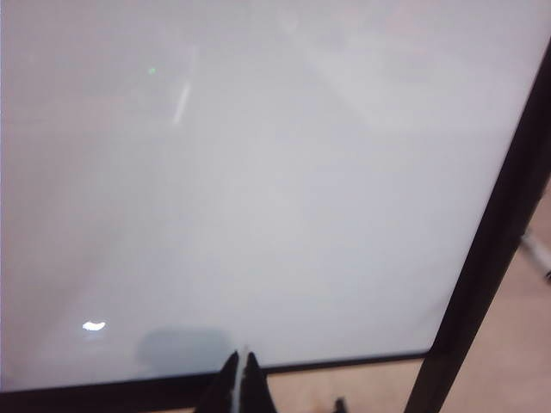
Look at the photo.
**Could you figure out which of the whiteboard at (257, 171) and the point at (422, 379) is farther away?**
point at (422, 379)

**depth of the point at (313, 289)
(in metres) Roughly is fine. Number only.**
0.38

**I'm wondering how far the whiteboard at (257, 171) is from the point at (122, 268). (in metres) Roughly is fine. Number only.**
0.14

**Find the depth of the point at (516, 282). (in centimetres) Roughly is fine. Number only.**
159

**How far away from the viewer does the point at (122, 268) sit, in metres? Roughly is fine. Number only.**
0.33

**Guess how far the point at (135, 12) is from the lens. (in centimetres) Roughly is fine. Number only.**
23

